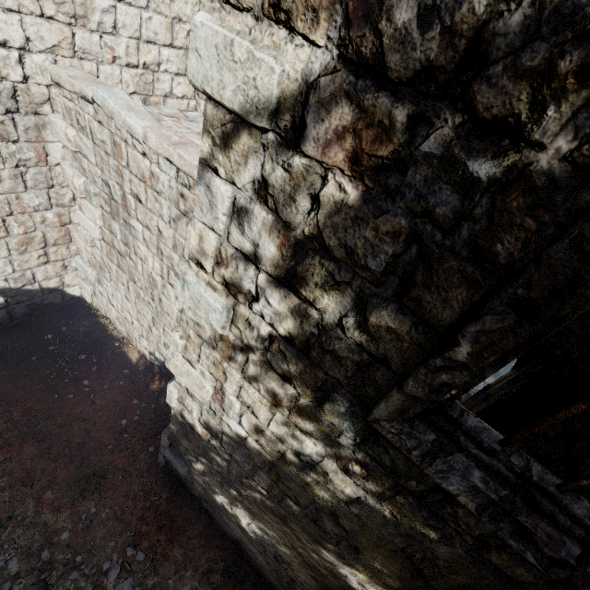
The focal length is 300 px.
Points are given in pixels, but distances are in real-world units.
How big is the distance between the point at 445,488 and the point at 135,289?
6.50 meters

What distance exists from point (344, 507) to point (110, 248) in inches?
253

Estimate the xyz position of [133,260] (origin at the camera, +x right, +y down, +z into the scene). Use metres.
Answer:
(-3.26, -0.70, 5.95)

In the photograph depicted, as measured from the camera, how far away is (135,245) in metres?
5.65

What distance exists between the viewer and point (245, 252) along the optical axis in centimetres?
209

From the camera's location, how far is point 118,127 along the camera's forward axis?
4.43 m

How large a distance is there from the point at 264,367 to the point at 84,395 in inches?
249

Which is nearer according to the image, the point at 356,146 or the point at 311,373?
the point at 356,146

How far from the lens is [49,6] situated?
183 inches

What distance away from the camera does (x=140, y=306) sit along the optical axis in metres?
6.67

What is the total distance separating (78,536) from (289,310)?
620 centimetres

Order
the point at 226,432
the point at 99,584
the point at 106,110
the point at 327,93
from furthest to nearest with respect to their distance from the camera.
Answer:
1. the point at 99,584
2. the point at 106,110
3. the point at 226,432
4. the point at 327,93

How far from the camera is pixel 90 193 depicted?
5637mm

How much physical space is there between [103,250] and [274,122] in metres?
6.50

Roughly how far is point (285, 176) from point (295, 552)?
15.3 ft

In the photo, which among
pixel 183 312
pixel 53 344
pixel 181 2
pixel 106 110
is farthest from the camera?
pixel 53 344

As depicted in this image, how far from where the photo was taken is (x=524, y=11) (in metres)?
0.92

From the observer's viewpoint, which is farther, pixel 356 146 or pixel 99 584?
pixel 99 584

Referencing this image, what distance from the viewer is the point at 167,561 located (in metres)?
5.13

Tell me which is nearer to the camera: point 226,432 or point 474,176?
point 474,176

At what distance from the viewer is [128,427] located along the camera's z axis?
6.46 meters

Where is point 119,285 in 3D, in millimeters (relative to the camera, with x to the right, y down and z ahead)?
(-4083, -225, 6859)

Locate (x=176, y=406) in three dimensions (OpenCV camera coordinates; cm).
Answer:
(-170, 159, 423)
